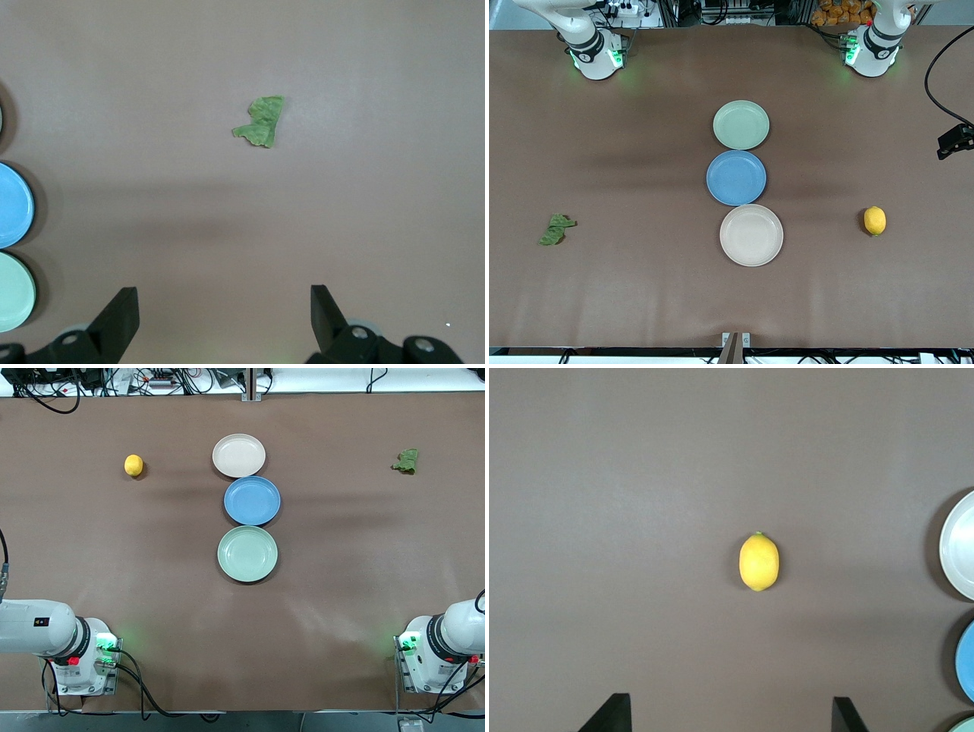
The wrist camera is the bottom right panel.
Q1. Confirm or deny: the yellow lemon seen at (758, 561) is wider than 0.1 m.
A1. No.

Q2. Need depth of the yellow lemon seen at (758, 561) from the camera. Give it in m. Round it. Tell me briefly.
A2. About 0.52 m.

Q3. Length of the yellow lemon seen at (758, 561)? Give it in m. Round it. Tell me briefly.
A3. My estimate is 0.09 m.

